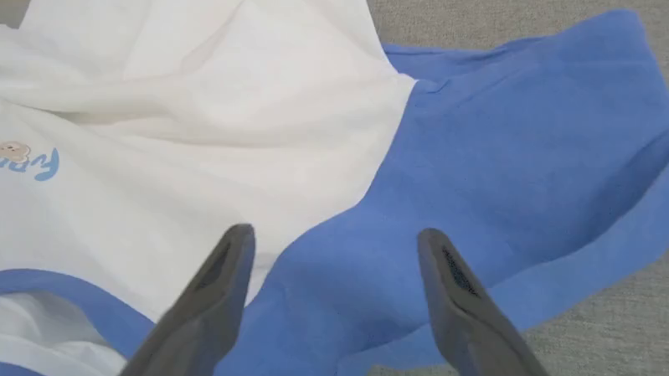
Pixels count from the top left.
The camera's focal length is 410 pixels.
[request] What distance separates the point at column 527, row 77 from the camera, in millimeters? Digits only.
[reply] 174
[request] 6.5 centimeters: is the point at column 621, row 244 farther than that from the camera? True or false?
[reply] True.
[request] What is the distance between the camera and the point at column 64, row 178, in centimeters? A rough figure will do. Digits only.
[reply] 23
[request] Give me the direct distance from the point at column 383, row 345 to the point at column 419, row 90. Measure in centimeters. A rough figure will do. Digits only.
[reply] 11
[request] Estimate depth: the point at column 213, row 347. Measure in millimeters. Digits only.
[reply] 76
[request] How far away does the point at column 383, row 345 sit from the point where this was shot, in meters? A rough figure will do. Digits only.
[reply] 0.14
